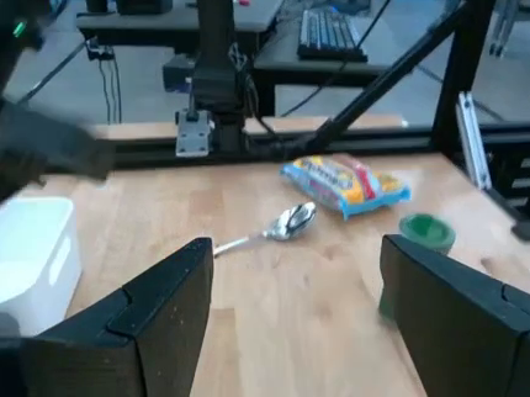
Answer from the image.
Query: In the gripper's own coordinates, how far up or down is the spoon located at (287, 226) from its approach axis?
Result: down: 16.1 centimetres
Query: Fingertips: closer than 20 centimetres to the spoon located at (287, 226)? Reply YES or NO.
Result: NO
